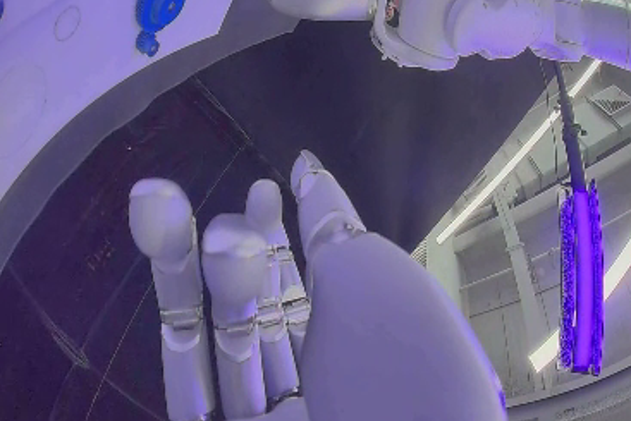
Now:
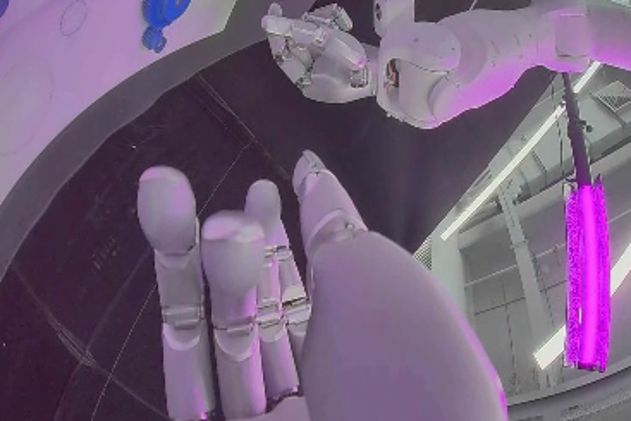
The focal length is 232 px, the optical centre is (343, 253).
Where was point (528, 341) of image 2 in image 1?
[524, 343]
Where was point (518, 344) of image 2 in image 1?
[513, 347]
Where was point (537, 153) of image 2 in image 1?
[532, 157]
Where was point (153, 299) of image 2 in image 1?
[149, 299]
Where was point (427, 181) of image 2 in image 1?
[422, 184]
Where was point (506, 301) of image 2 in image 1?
[501, 304]
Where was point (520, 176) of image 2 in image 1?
[515, 179]
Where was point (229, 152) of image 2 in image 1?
[224, 154]
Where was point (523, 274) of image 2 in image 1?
[518, 276]
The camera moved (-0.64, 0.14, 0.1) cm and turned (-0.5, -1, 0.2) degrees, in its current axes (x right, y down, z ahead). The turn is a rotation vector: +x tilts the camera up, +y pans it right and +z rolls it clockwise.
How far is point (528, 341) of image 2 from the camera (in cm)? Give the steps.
Same point in image 1: (524, 343)
Lens distortion: too large to triangulate
Estimated depth ≈ 202.2 cm
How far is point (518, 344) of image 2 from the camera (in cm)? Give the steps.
Same point in image 1: (513, 347)
Lens distortion: too large to triangulate
Estimated depth ≈ 211.4 cm
